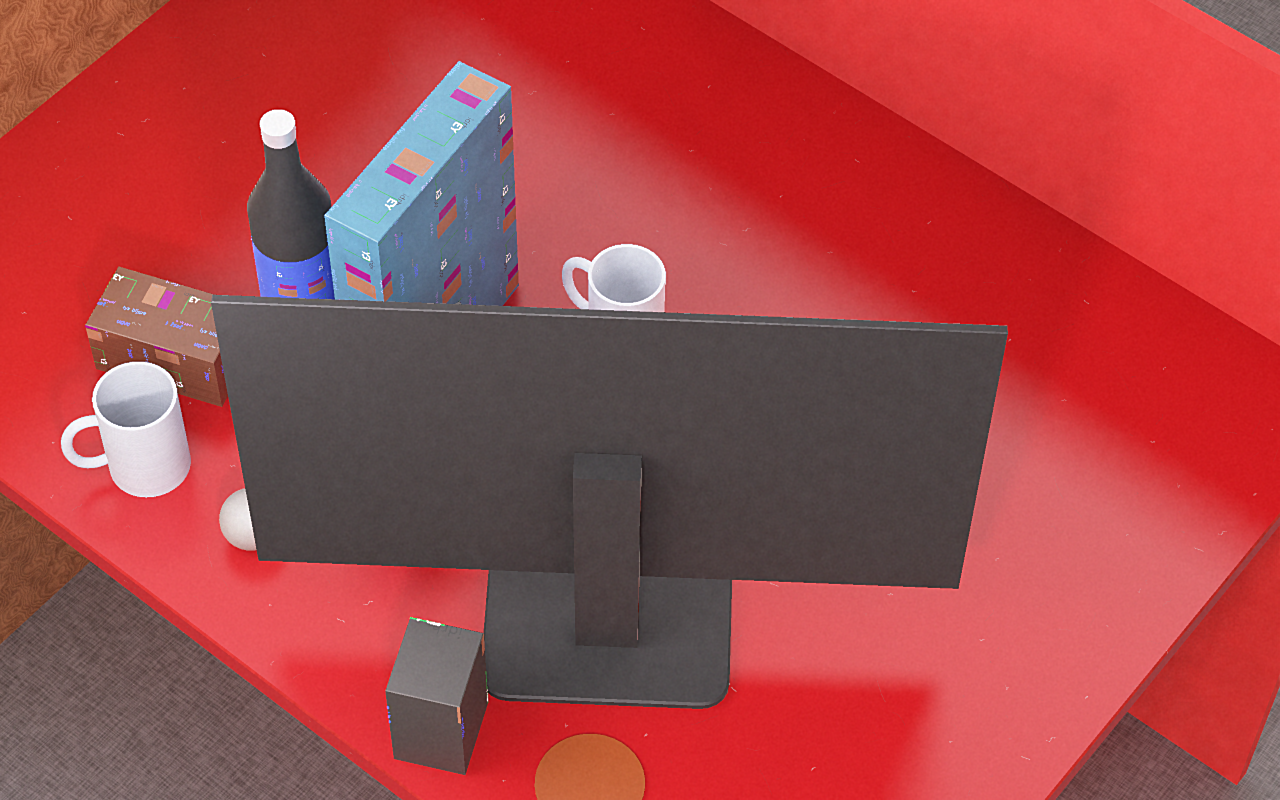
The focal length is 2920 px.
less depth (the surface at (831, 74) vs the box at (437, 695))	box at (437, 695)
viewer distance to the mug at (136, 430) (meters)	2.6
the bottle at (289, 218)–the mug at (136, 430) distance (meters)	0.2
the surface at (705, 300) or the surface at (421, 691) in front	surface at (421, 691)
